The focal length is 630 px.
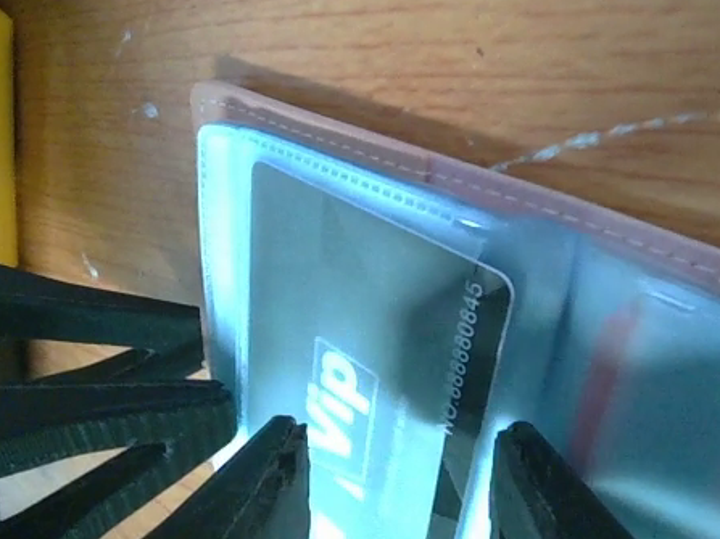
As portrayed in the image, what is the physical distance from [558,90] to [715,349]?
0.037 meters

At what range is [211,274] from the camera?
13.1 centimetres

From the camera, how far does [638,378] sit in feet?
0.250

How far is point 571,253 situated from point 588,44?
0.027 metres

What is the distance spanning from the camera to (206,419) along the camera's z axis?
134 millimetres

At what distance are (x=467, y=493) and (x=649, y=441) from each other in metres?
0.033

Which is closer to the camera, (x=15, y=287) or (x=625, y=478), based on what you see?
(x=625, y=478)

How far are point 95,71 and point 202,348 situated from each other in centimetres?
7.8

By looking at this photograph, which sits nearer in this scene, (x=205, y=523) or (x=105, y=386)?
(x=205, y=523)

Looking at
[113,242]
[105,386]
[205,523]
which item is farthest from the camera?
[113,242]

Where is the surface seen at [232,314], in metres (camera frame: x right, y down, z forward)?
(-0.026, 0.009, 0.132)

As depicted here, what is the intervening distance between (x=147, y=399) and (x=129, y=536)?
15.7 cm

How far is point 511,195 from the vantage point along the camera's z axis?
87mm

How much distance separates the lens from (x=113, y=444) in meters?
0.124

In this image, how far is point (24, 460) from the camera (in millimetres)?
112

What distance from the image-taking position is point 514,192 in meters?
0.087

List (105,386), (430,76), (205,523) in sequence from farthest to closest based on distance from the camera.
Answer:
1. (105,386)
2. (430,76)
3. (205,523)

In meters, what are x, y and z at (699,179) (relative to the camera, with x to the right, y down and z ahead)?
(0.040, -0.011, 0.072)

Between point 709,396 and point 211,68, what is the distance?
109mm

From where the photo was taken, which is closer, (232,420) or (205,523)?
(205,523)

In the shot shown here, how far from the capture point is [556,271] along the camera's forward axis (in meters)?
0.081

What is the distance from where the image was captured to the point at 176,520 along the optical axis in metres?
0.064

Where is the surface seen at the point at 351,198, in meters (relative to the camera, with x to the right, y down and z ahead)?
(-0.001, -0.011, 0.098)
